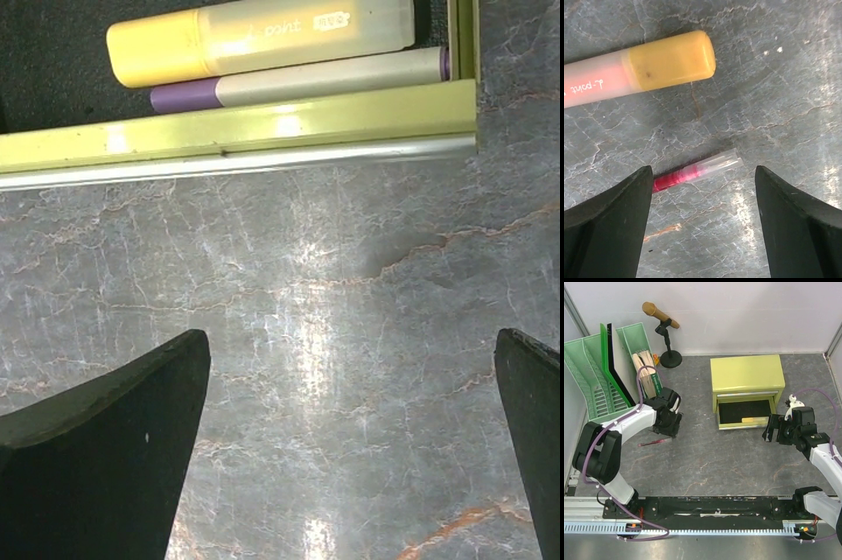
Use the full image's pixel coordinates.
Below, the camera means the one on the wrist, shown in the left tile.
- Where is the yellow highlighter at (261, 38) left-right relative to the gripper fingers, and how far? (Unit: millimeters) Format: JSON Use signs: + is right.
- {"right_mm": -32}
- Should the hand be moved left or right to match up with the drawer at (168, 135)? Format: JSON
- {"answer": "left"}
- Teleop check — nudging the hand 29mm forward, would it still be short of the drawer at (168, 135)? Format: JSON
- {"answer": true}
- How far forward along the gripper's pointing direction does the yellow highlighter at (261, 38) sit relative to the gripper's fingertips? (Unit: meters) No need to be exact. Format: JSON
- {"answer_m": 0.10}
